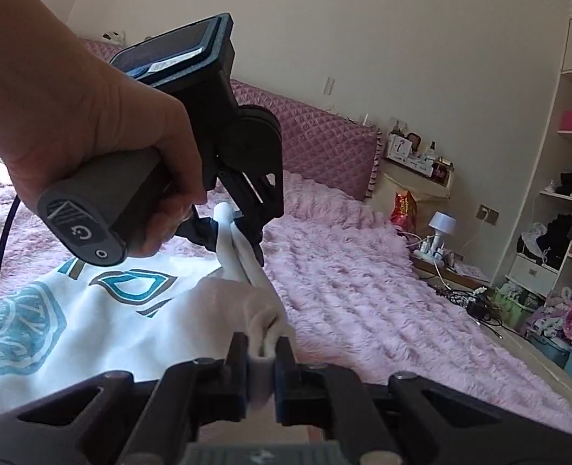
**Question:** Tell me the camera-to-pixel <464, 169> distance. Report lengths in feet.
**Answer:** 8.2 ft

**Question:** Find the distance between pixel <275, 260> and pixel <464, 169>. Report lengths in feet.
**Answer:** 7.0 ft

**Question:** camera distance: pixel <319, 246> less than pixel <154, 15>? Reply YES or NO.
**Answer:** YES

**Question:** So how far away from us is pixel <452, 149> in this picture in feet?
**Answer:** 8.1 ft

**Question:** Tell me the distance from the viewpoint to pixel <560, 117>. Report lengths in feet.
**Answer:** 8.0 ft

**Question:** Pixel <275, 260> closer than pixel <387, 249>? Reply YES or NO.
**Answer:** YES

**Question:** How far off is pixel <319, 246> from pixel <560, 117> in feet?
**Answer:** 8.3 ft

